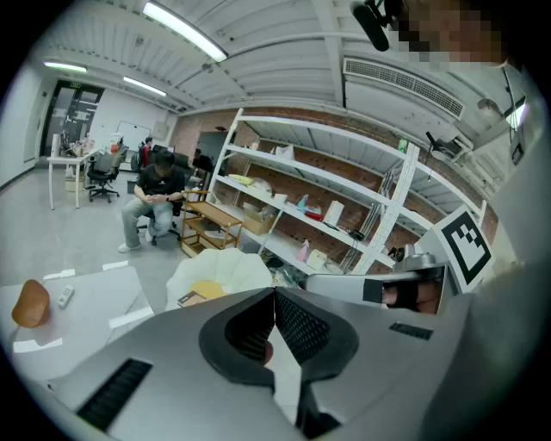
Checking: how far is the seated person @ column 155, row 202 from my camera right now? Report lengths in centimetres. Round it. 108 cm
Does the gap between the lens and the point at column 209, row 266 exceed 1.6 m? No
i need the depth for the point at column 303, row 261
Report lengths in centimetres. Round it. 122 cm
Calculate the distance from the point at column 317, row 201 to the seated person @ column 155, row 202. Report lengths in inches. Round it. 76 in
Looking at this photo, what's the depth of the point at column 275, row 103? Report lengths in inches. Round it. 74 in
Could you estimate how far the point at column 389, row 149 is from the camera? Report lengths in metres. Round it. 0.81 m
